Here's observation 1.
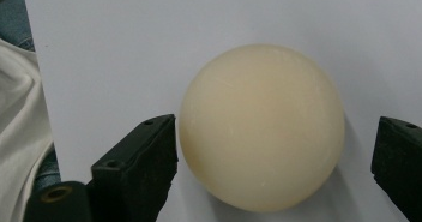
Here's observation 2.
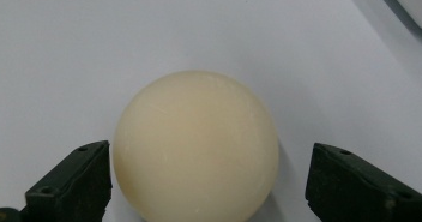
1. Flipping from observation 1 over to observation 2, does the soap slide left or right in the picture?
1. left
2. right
1.
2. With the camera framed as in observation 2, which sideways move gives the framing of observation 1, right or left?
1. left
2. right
1.
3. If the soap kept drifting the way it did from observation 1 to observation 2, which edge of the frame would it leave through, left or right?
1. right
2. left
2.
